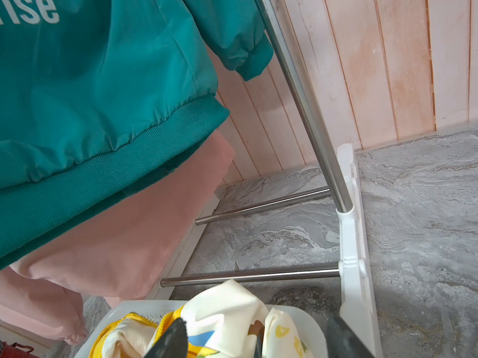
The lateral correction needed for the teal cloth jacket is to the left.
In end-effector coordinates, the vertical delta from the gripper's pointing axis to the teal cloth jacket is 8.4 cm up.
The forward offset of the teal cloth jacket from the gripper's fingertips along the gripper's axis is 21.1 cm.
